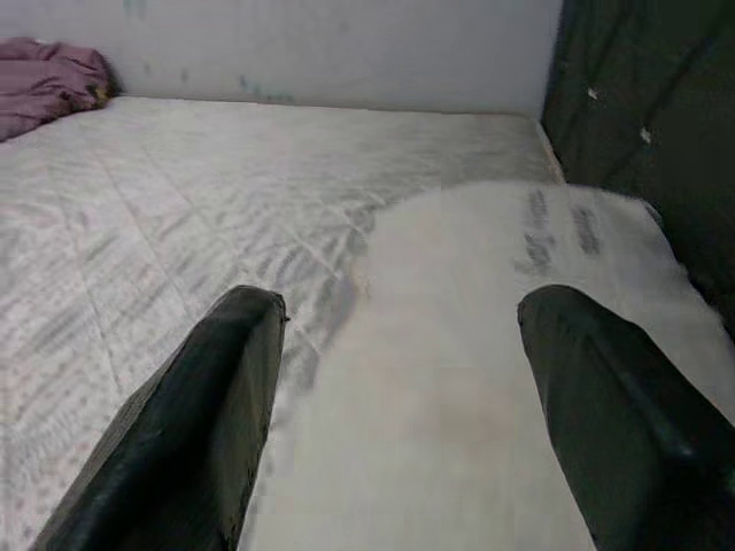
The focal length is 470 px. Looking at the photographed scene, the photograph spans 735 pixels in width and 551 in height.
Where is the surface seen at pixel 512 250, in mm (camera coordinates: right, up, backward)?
(110, 15, -356)

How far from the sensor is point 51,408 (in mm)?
441

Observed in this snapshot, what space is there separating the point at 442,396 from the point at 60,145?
1.126m

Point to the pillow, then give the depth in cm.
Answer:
[482, 344], 28.0 cm

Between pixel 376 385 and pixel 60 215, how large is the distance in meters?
0.718

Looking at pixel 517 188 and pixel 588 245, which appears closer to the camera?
pixel 588 245

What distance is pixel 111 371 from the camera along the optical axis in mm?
479

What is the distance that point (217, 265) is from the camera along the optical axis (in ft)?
2.095

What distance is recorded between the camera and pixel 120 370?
1.577ft

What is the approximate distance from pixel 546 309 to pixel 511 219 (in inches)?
12.73

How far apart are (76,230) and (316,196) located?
1.245 feet

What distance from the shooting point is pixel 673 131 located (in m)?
0.472

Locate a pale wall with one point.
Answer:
[322, 46]

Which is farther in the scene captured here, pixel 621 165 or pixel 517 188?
pixel 621 165

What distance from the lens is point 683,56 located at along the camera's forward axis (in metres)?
0.469

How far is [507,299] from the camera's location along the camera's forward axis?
31.0cm

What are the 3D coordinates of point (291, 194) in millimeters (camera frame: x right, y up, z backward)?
(-135, 133, -819)

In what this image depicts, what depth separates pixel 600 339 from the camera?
0.076 m

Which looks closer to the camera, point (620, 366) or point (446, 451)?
point (620, 366)
